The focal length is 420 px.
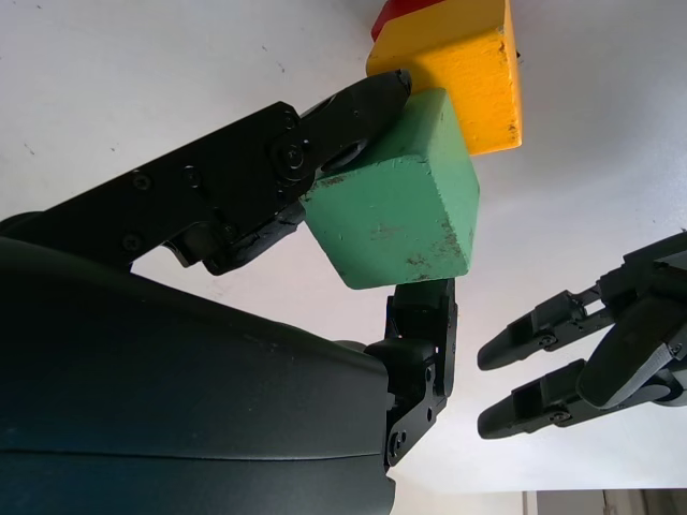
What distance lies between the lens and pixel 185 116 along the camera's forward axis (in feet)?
1.02

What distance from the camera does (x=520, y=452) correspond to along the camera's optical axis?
0.60 m

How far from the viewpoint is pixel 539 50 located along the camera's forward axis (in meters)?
0.22

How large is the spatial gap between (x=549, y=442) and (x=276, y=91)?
1.783ft

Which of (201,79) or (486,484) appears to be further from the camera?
(486,484)

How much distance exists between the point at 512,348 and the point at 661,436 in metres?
0.34

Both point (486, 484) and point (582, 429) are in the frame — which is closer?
point (582, 429)

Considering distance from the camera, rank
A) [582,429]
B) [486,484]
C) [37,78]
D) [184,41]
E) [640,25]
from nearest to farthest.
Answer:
1. [640,25]
2. [184,41]
3. [37,78]
4. [582,429]
5. [486,484]

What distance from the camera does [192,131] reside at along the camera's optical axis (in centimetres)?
32.1

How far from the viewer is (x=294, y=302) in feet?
1.51

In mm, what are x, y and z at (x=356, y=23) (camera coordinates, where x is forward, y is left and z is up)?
(232, -2, 131)

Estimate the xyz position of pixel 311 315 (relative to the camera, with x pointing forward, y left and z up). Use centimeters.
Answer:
(47.3, 4.6, -6.5)

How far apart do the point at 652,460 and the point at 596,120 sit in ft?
1.61

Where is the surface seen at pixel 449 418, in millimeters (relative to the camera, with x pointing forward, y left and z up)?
(576, -132, -220)

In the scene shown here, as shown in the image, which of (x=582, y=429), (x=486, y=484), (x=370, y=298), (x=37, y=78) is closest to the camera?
(x=37, y=78)

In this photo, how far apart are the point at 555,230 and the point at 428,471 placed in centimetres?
61.6

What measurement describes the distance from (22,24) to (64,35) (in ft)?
0.10

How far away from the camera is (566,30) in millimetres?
209

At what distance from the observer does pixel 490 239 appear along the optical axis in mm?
323

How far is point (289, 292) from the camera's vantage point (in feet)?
1.47

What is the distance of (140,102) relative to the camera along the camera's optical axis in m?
0.31
